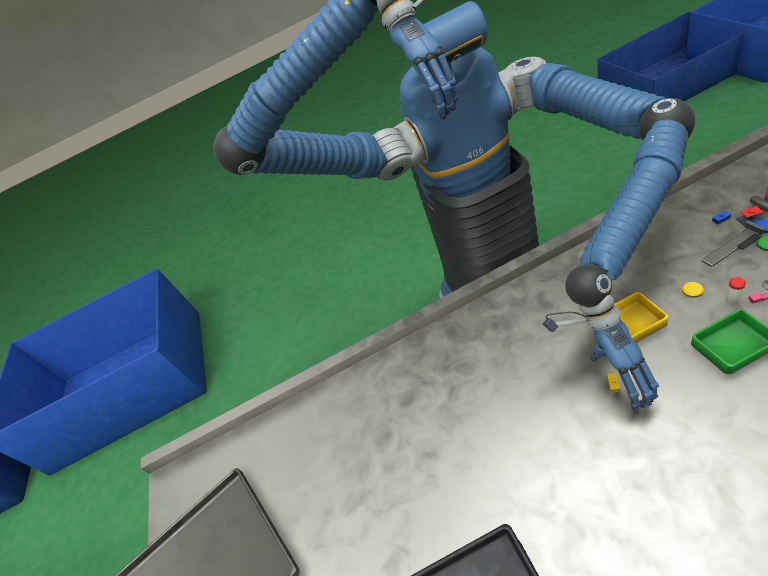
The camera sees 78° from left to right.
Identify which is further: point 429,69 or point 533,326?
point 533,326

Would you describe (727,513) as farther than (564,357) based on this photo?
No

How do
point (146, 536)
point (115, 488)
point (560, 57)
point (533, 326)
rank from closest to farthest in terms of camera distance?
point (533, 326) → point (146, 536) → point (115, 488) → point (560, 57)

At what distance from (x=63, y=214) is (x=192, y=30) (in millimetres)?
3280

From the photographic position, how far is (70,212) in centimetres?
492.8

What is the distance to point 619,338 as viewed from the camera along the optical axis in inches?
37.28

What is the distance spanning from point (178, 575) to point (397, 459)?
0.56m

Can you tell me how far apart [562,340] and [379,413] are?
487 mm

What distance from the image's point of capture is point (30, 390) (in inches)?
107.31

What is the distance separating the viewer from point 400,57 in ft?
15.90

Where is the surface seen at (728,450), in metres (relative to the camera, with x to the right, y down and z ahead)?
(0.651, 0.307, 0.904)

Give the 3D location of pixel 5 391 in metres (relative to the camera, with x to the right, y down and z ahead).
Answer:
(-2.022, 0.553, 2.557)

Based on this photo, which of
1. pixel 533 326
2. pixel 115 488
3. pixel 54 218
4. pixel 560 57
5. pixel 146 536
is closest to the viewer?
pixel 533 326

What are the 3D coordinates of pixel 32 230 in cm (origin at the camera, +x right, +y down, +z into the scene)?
(-362.4, -59.3, 493.5)

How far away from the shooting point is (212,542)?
3.649 feet

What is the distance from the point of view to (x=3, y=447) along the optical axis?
233.5 cm

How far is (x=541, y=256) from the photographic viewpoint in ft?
4.38

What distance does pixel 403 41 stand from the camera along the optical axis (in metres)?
0.88

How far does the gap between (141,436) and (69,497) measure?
0.42 m

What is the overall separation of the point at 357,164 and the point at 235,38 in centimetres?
663.1

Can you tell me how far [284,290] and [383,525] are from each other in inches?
82.66

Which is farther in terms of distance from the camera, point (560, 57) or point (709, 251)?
point (560, 57)

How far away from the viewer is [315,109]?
4664 millimetres
